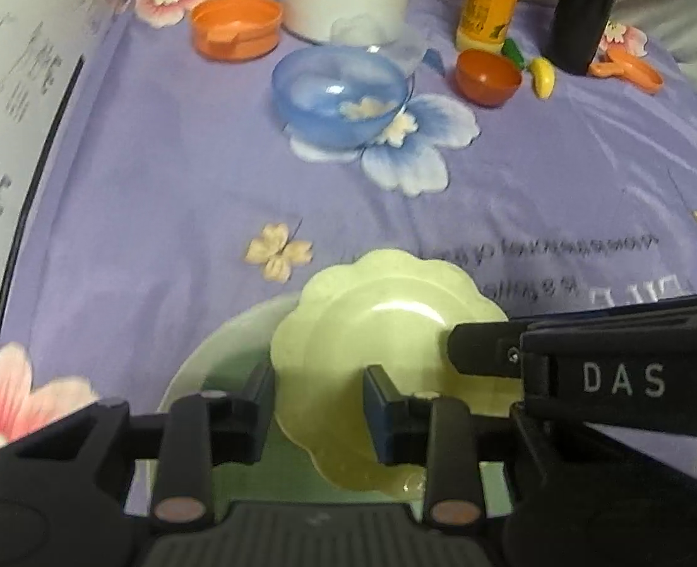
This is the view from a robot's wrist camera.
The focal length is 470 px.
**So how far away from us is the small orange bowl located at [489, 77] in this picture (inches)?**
16.2

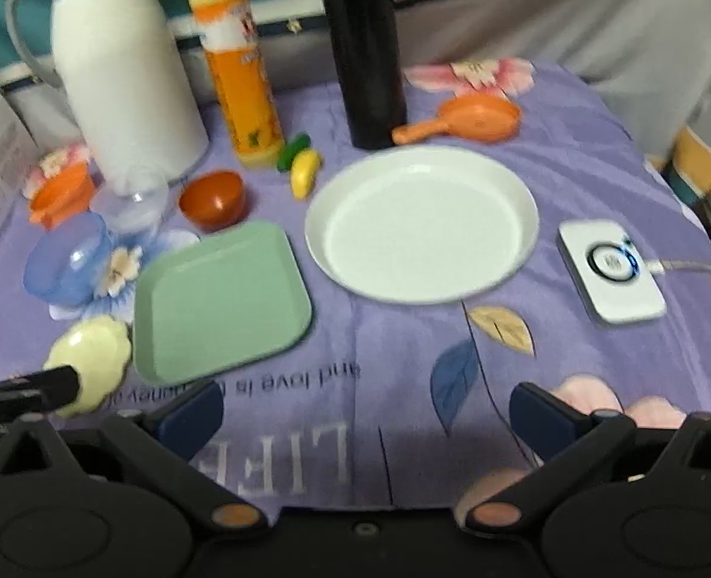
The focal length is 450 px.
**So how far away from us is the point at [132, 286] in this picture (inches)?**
14.7

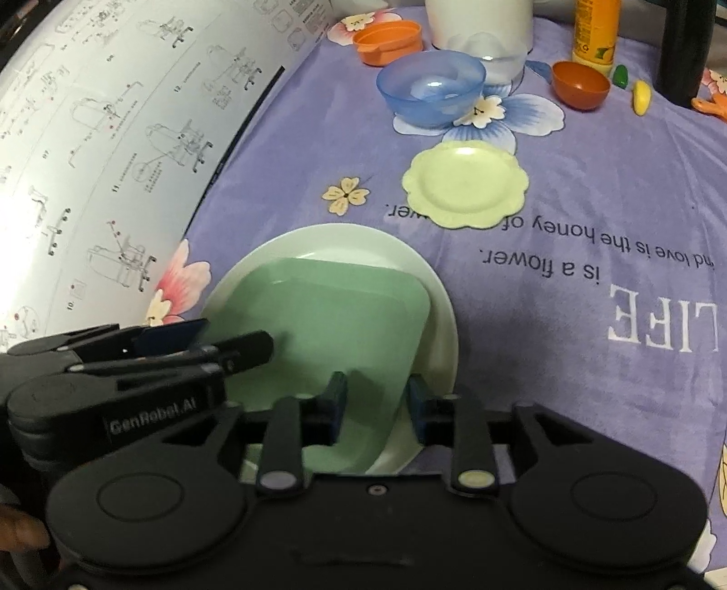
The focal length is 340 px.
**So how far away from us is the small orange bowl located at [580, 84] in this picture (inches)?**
10.0

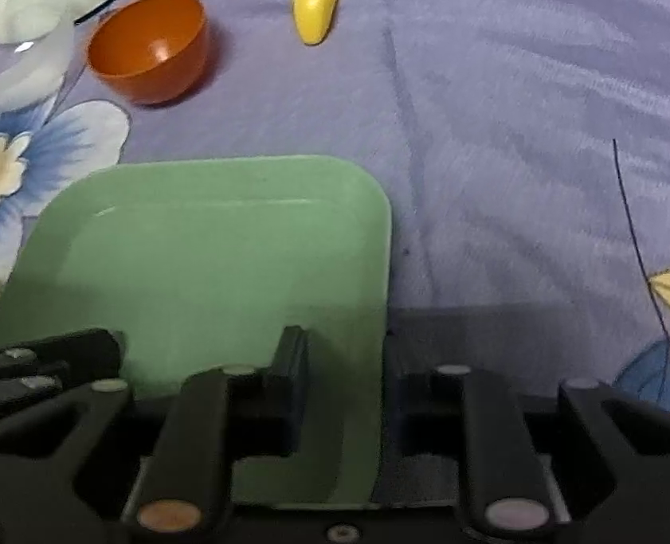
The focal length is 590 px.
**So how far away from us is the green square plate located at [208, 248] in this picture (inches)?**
7.6

